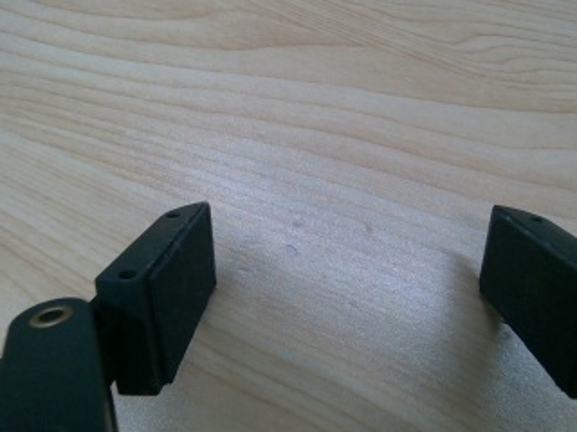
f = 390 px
the depth at the point at [556, 276]?
Answer: 7.5 cm
the depth at the point at [206, 42]?
Answer: 18.0 cm
the depth at the point at [314, 155]?
Answer: 15.1 cm
the depth at the point at [458, 20]?
Answer: 17.3 cm
the depth at the point at [282, 110]?
Answer: 16.0 cm
the depth at the point at [354, 252]?
Answer: 13.4 cm
What distance separates the point at [100, 117] from the camera?
Answer: 16.8 cm
